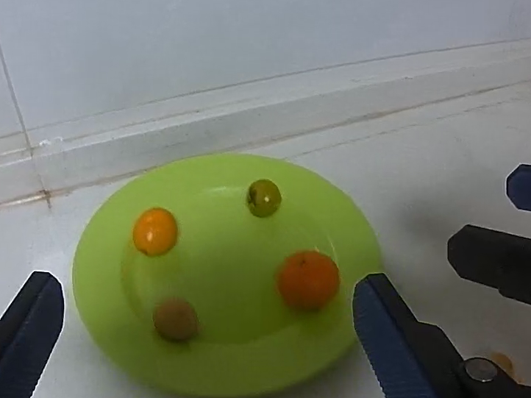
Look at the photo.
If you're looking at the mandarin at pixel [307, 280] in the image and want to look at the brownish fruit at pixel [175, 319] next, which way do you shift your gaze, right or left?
left
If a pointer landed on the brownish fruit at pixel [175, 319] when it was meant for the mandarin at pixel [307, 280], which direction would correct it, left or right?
right
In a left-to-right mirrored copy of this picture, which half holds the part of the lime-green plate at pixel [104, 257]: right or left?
right
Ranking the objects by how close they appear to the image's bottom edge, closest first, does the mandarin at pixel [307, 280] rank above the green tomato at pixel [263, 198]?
yes
